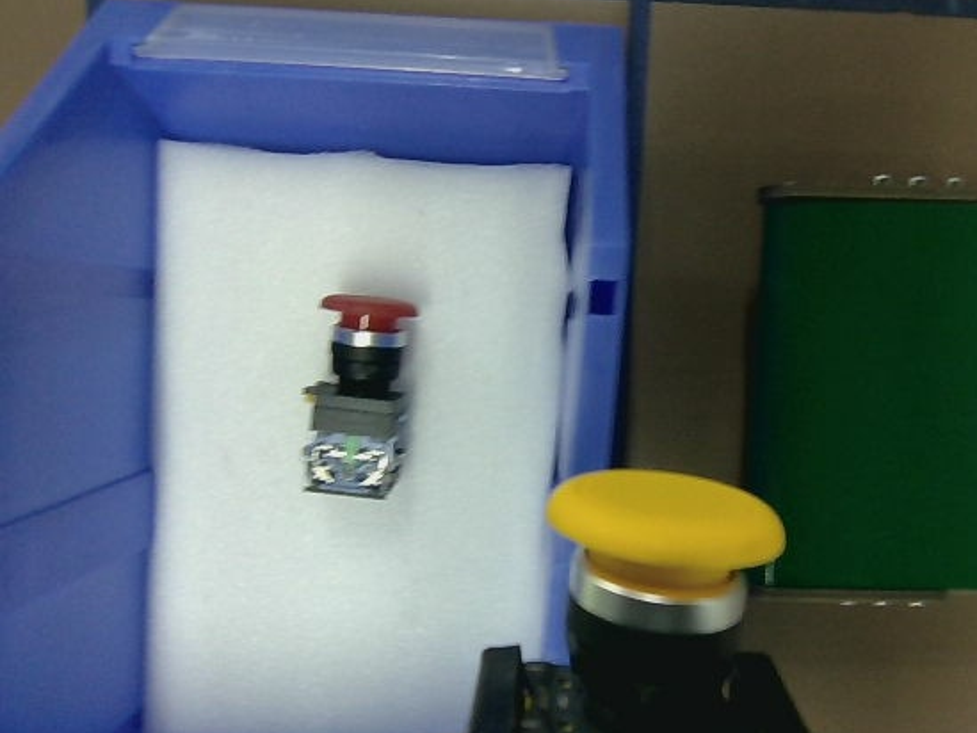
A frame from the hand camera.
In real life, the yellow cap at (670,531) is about 1.6 inches long.
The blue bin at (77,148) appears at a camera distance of 11.4 inches.
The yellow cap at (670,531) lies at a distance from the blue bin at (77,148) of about 10.7 inches.
